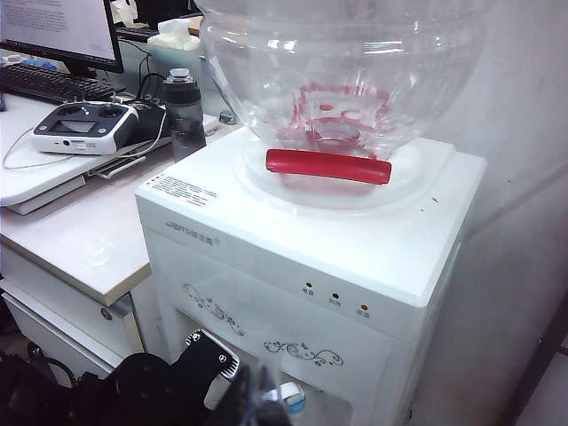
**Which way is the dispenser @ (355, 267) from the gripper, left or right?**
right

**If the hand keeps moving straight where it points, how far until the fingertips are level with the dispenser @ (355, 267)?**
0.187 metres

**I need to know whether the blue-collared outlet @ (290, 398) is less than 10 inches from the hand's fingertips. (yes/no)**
no

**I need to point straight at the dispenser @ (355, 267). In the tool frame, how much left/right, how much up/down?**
right: 0.057 metres and down: 0.122 metres

